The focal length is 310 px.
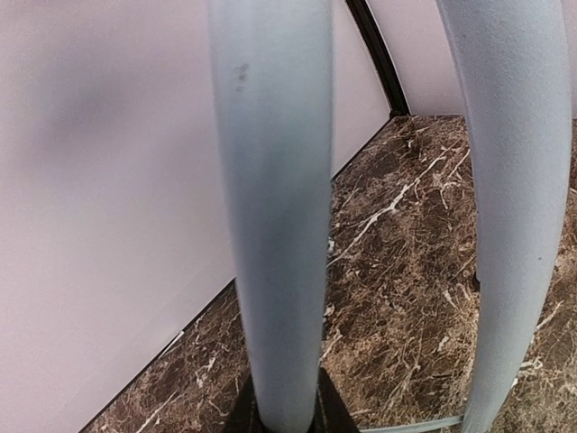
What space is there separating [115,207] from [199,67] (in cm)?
23.0

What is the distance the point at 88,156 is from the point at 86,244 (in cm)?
11.3

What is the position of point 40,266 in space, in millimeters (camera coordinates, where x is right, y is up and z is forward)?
(-311, -63, 312)

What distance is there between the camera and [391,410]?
210 mm

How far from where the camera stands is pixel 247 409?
68 millimetres

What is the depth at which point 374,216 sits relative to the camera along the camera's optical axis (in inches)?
16.16

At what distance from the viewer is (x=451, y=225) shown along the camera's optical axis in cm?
32.9

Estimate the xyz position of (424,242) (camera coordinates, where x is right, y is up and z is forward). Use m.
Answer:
(0.165, -0.028, 0.332)

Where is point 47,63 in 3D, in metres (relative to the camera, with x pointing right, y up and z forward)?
(-0.293, 0.193, 0.277)

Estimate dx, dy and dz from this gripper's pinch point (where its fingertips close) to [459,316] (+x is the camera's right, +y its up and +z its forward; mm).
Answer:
(161, -36, 150)

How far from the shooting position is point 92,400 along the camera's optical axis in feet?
1.192

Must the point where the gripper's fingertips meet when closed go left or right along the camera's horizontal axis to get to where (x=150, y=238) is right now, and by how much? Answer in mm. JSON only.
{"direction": "left", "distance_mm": 183}

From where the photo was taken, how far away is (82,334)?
35.3 centimetres

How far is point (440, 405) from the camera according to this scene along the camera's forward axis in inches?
7.53

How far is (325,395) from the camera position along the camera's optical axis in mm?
74

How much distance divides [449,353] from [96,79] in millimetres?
491

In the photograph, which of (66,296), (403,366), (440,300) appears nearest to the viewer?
(403,366)

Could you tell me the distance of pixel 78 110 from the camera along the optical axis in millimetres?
316

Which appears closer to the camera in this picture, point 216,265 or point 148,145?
point 148,145

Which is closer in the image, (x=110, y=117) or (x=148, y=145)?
(x=110, y=117)

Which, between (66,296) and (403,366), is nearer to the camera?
(403,366)

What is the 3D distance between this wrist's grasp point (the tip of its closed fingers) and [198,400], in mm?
280

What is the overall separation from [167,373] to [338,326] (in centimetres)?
23.9

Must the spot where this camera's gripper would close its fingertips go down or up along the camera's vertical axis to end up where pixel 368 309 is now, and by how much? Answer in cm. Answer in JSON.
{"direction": "down", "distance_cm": 4.2}

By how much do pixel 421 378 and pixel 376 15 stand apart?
666mm

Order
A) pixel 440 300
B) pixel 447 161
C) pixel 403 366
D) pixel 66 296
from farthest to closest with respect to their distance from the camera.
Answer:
1. pixel 447 161
2. pixel 66 296
3. pixel 440 300
4. pixel 403 366

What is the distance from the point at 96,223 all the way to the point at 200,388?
24.5 cm
